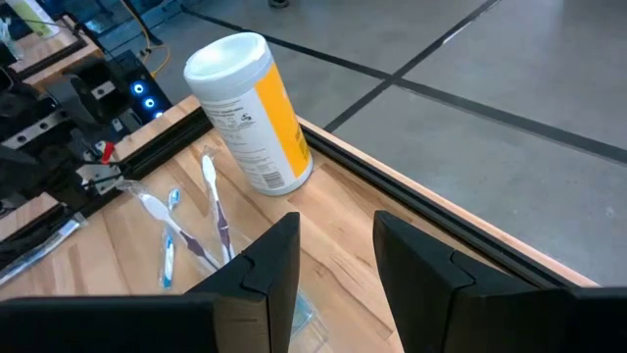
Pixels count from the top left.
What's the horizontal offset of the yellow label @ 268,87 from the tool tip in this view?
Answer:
6.2 centimeters left
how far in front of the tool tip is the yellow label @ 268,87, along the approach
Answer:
29.2 centimeters
